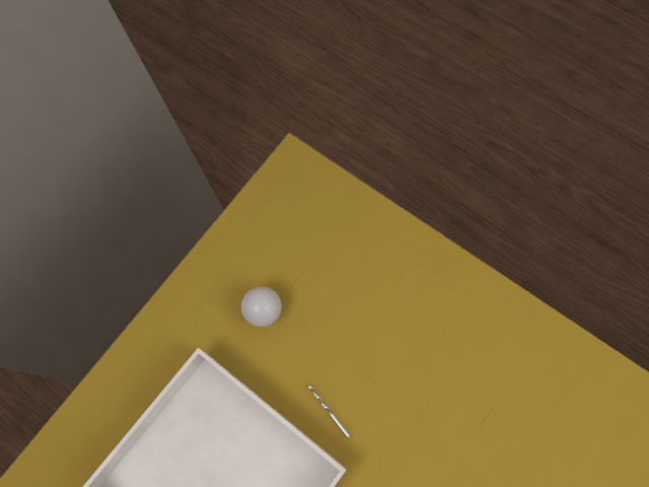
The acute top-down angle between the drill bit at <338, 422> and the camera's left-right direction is 51°.
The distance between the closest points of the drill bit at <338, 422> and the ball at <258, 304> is 7.9 centimeters.
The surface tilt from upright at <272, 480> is 90°.
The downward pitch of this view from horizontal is 72°.
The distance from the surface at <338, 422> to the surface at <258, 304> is 15.3 centimeters.
